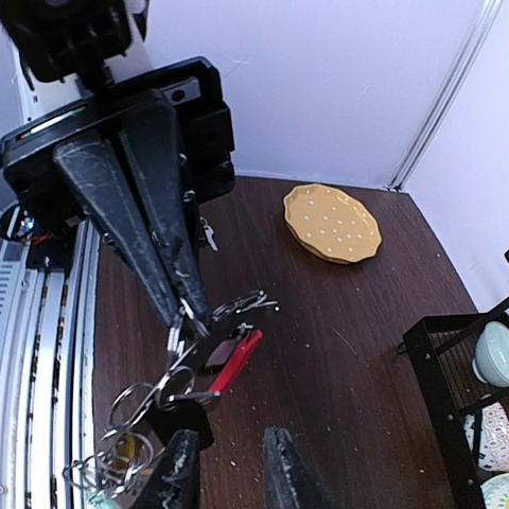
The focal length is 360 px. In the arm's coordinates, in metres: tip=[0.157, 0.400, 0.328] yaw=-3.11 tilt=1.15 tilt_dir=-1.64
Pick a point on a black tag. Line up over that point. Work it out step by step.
Black tag: at (177, 416)
Going straight down, the gripper lands at: (168, 496)
Error right in the picture ≈ -0.014 m (measured in the arm's xy plane; from this camera angle, the point appears right of the landing spot)
Error up in the picture ≈ 0.015 m
Picture right, in the arm's axes = (cos(yaw), sin(yaw)) = (cos(-3.11), sin(-3.11)) = (-1.000, -0.032)
Picture up, in the arm's axes = (-sin(yaw), cos(yaw)) = (0.032, -1.000)
Move = error right × picture right + error up × picture up = -0.014 × (-1.000, -0.032) + 0.015 × (0.032, -1.000) = (0.014, -0.015) m
New position = tip + move = (0.157, 0.400) + (0.014, -0.015) = (0.171, 0.385) m
Length of the move = √(0.014² + (-0.015)²) = 0.021 m
Lined up before moving (within 0.02 m)? 0.021 ≥ 0.02, so no
